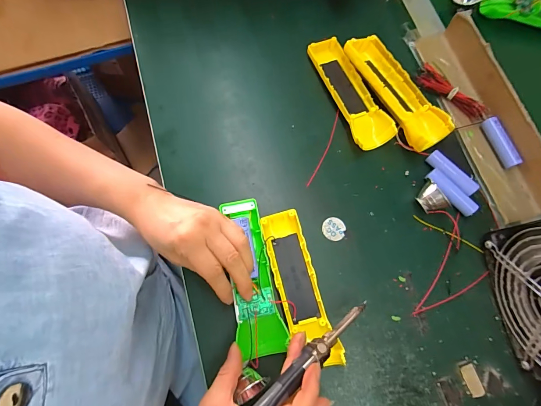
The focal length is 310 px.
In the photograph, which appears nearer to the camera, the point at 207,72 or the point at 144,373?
the point at 144,373

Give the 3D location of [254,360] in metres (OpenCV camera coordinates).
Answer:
(-0.017, 0.159, 0.311)

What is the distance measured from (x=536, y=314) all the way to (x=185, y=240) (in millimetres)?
332

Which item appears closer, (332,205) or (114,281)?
(114,281)

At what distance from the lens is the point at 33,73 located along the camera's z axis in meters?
0.63

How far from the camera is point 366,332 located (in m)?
0.33

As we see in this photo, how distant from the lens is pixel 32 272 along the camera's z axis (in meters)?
0.17

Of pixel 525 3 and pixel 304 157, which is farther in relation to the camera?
pixel 525 3

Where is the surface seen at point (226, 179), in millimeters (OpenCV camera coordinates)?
(-54, -29, 373)

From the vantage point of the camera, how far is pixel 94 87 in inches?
46.85

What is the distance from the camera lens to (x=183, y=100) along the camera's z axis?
1.332ft

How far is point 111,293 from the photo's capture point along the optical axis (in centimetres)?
20.5

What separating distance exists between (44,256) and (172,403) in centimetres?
26.7

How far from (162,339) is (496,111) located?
466 millimetres

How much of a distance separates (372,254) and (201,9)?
42.2cm

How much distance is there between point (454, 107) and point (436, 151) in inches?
3.26

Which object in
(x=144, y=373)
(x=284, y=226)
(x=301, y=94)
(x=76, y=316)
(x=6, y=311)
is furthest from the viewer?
(x=301, y=94)

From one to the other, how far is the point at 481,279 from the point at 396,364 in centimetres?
13.7

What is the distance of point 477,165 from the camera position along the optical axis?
0.39 metres

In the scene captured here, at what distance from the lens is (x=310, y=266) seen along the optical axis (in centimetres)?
32.8

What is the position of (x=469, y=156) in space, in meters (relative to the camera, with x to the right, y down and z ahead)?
(0.254, -0.059, 0.393)

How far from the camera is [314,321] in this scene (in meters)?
0.32

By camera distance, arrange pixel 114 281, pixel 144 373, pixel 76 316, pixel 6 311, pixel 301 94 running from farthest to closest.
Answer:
pixel 301 94 → pixel 144 373 → pixel 114 281 → pixel 76 316 → pixel 6 311
